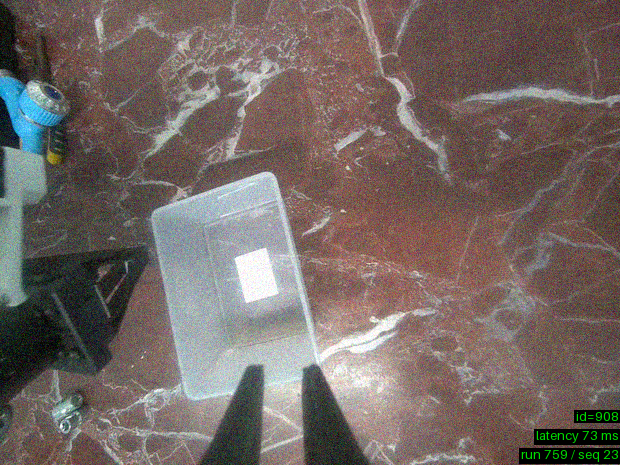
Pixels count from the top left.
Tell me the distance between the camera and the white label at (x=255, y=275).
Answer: ~27 cm
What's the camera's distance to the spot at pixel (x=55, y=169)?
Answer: ~29 cm
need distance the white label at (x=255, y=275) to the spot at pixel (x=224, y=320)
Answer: ~6 cm
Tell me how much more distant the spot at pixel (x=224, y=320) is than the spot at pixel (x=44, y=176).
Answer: ~11 cm
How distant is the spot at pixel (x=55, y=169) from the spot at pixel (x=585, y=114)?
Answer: ~56 cm
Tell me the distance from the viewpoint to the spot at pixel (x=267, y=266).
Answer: ~27 cm
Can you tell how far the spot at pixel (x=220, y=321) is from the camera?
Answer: ~26 cm
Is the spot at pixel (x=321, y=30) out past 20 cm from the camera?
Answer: yes
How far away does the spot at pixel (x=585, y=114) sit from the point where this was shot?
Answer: ~26 cm
